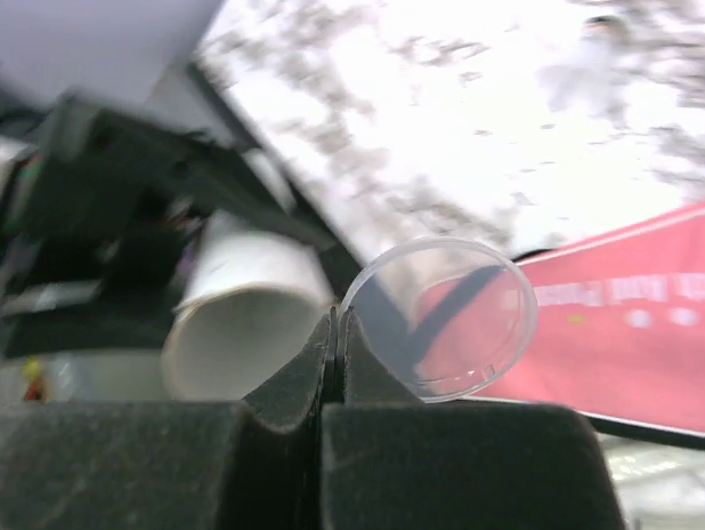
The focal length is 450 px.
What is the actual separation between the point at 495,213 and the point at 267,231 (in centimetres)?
24.1

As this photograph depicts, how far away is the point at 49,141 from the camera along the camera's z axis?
16.3 centimetres

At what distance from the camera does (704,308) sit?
270 mm

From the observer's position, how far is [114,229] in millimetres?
208

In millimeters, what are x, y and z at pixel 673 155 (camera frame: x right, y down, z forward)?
(232, -79, 315)

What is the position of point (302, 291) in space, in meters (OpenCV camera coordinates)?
(-0.018, 0.009, 0.160)

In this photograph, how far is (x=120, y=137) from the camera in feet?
0.553

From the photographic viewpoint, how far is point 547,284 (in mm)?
327

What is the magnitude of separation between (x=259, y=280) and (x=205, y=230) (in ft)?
0.336

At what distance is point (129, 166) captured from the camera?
6.93 inches

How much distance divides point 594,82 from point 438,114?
5.29 inches

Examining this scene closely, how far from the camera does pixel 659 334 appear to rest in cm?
27.9

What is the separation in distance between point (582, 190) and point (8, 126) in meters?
0.368

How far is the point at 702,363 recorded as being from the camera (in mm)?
265

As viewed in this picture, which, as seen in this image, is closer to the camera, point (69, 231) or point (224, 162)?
point (69, 231)

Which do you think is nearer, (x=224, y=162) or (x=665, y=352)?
(x=224, y=162)

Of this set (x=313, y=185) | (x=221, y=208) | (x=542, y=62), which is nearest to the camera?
(x=221, y=208)
